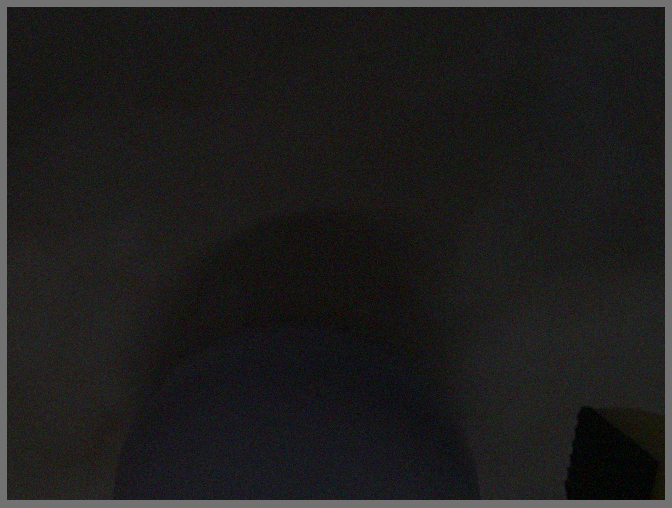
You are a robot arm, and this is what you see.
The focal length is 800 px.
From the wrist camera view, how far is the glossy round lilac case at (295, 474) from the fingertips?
around 0.9 cm
